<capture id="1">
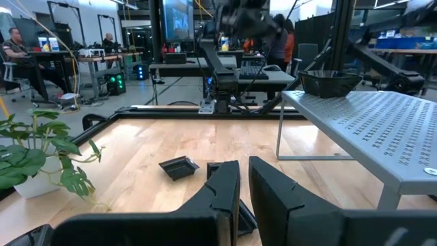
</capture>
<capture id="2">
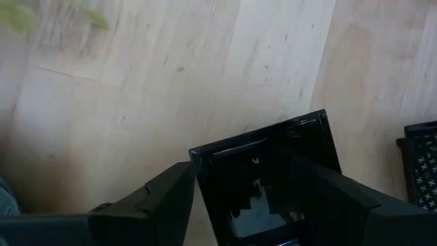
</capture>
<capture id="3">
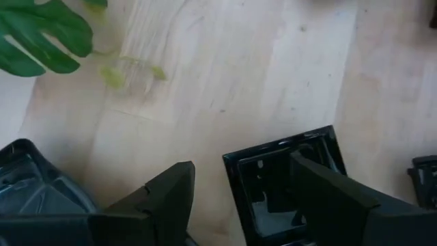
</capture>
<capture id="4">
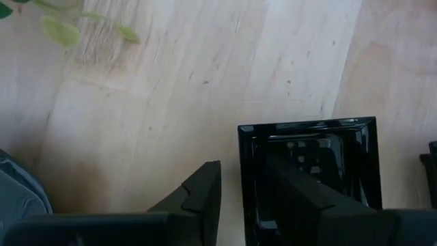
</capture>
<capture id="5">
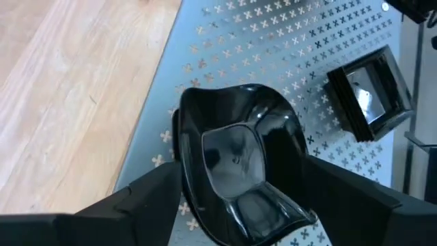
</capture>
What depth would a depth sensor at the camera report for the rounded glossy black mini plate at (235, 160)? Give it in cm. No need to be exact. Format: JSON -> {"value_cm": 13}
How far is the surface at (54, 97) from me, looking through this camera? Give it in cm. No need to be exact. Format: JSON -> {"value_cm": 25}
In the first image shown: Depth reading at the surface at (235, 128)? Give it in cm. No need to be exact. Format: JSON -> {"value_cm": 70}
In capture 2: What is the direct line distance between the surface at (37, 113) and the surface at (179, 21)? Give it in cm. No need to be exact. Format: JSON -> {"value_cm": 8}
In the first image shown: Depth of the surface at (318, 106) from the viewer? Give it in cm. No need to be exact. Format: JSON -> {"value_cm": 35}
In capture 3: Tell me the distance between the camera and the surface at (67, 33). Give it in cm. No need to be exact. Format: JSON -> {"value_cm": 10}
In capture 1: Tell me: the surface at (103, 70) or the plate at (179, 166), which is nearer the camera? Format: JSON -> {"value": "plate at (179, 166)"}
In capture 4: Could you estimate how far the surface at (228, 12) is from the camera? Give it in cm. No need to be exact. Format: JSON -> {"value_cm": 11}
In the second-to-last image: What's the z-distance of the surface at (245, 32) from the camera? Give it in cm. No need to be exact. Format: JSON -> {"value_cm": 11}
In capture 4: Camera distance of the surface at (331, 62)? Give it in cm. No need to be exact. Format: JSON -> {"value_cm": 11}
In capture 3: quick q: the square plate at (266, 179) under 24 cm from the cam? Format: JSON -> {"value": true}
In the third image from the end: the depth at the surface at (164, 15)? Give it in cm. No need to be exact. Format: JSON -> {"value_cm": 14}
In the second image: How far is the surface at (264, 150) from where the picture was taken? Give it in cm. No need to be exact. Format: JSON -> {"value_cm": 10}
